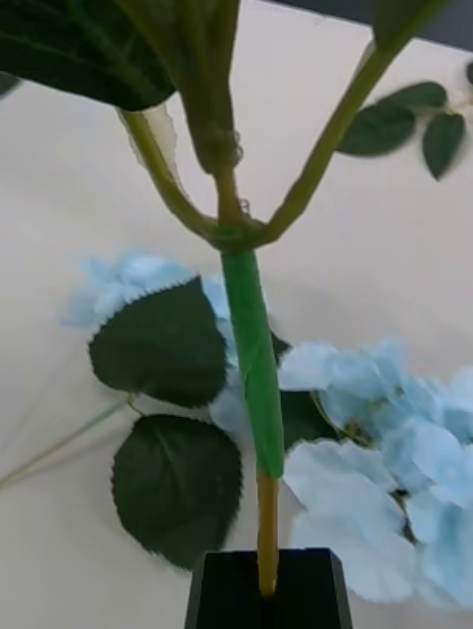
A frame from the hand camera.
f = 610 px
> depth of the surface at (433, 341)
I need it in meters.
That's 0.408 meters.
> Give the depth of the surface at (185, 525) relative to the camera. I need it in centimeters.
I'd say 40.9 centimeters.
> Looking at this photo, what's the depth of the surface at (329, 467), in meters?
The camera is 0.306 meters from the surface at (329, 467).
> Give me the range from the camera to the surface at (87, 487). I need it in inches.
Somewhere near 18.0 inches.
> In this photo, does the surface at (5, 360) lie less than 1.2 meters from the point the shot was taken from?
Yep.
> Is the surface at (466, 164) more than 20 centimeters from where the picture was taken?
Yep.
